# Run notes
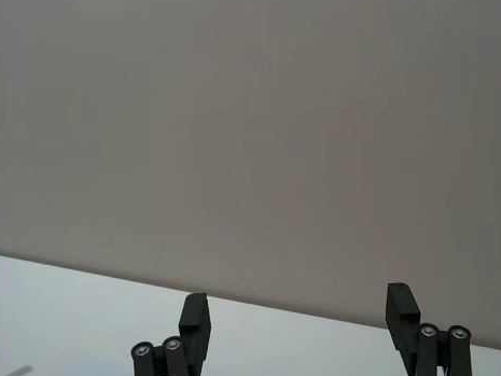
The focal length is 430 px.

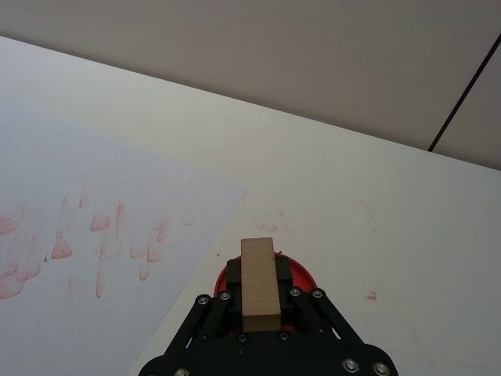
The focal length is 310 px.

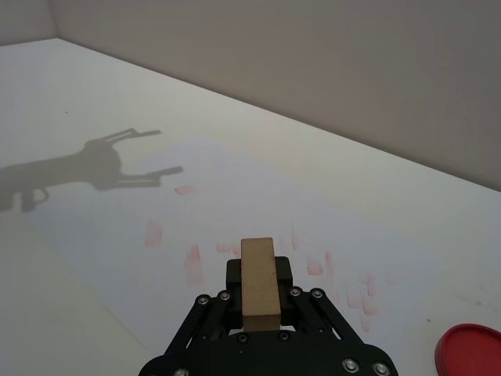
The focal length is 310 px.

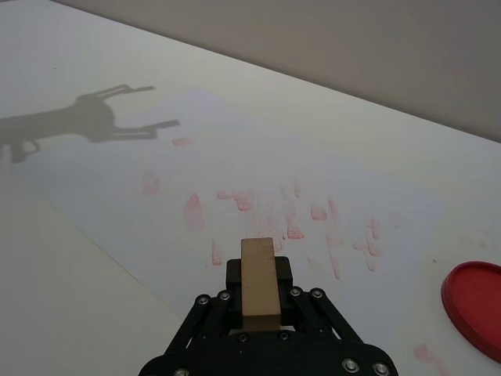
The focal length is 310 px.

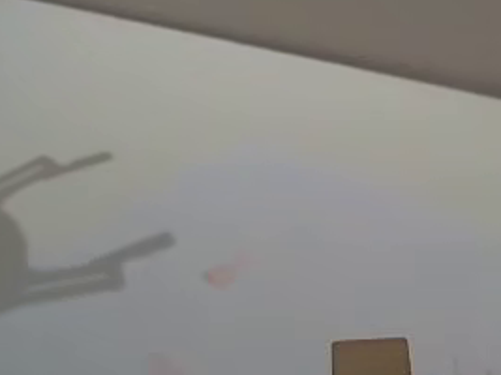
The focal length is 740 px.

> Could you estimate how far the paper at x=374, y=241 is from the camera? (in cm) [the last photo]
31.6 centimetres from the camera.
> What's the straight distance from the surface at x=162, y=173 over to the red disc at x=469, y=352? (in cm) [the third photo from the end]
Roughly 28.7 centimetres.
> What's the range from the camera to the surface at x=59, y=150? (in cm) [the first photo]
It's 51.7 centimetres away.
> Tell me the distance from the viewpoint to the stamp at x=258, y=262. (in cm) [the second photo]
Maybe 15.2 centimetres.
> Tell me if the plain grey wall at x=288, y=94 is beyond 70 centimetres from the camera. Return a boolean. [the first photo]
false
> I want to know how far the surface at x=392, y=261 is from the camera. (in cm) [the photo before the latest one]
Roughly 20.8 centimetres.
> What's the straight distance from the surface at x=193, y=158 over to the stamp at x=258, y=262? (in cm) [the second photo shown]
Close to 14.4 centimetres.
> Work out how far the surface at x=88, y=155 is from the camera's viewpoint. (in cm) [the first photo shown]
Somewhere near 50.6 centimetres.
